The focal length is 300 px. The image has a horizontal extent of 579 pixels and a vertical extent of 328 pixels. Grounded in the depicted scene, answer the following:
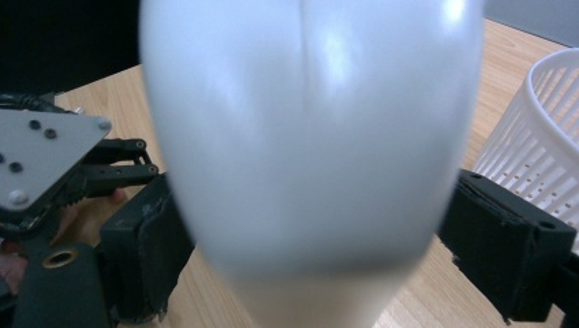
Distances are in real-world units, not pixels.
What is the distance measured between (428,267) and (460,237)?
14.4 cm

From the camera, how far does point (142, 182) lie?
0.222 meters

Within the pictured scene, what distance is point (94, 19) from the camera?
0.923 metres

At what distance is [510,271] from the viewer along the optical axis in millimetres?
66

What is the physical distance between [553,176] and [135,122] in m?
0.365

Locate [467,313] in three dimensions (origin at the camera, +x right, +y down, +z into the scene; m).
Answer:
(0.113, 0.095, 0.186)

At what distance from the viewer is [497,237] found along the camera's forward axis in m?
0.069

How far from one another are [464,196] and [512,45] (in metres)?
0.407

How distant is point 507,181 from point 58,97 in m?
0.486

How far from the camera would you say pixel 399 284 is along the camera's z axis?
197 millimetres

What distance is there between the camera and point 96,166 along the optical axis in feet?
0.662

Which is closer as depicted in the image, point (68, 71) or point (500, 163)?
point (500, 163)

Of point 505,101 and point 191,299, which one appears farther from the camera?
point 505,101

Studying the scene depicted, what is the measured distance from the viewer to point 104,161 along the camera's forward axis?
0.710 ft

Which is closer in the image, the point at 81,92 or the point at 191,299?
the point at 191,299

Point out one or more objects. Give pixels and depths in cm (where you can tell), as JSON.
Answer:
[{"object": "bottle", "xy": [307, 137]}, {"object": "basket", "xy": [533, 129], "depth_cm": 17.3}]

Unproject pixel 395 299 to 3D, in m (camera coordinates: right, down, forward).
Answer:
(0.070, 0.090, 0.195)

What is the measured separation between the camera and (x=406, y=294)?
196mm
